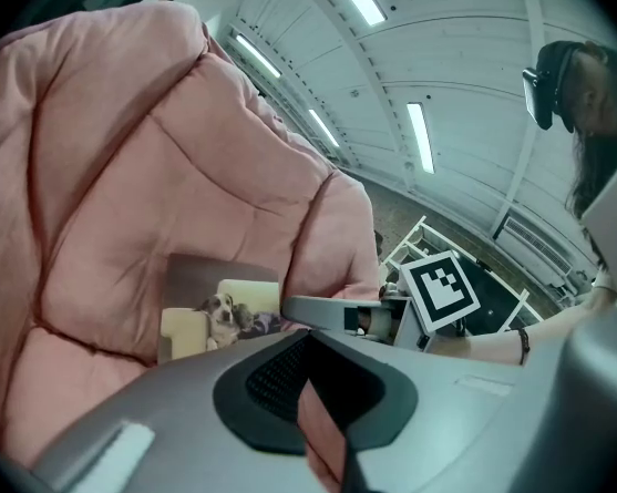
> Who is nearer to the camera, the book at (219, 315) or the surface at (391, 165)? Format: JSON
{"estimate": "book at (219, 315)"}
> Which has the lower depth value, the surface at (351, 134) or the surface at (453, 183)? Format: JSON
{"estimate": "surface at (453, 183)"}
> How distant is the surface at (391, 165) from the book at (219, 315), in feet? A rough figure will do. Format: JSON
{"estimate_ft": 15}
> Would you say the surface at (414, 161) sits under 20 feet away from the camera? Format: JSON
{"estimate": true}
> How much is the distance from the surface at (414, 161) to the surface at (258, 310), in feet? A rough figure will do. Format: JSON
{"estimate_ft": 13}
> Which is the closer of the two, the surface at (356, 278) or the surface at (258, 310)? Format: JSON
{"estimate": "surface at (258, 310)"}
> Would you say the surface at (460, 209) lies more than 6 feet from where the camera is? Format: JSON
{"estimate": true}
